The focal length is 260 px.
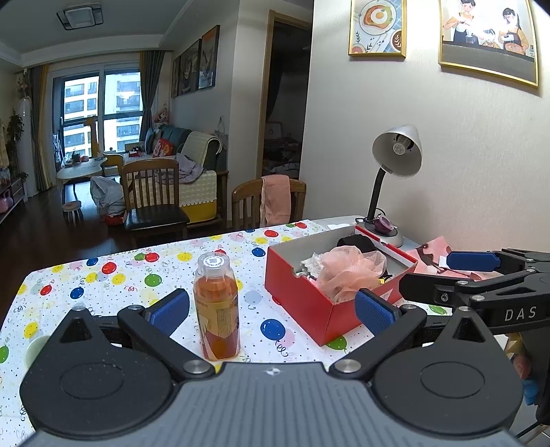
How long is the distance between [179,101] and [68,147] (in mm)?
2383

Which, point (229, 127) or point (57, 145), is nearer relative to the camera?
point (229, 127)

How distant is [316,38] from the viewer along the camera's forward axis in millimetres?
1053

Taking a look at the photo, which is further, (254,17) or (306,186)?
(254,17)

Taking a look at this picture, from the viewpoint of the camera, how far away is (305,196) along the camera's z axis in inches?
55.52

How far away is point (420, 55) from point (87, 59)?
4.893 m

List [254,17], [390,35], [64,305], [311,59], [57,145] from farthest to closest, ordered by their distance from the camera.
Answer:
[57,145] → [254,17] → [311,59] → [390,35] → [64,305]

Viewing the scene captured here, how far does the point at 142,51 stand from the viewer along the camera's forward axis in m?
3.247

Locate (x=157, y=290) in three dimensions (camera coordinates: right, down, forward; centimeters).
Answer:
(-25.3, 13.6, 52.1)

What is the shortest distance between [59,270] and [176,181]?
53.60 inches

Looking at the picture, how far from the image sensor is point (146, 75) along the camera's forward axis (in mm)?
3547

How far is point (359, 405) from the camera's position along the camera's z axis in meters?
0.044

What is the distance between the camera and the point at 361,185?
1.070 m

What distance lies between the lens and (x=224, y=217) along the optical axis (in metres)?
2.313

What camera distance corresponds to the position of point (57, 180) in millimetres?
2422

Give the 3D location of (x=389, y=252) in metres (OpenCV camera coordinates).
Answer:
(0.283, 0.055, 0.570)

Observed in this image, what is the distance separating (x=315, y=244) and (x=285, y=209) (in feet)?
2.479
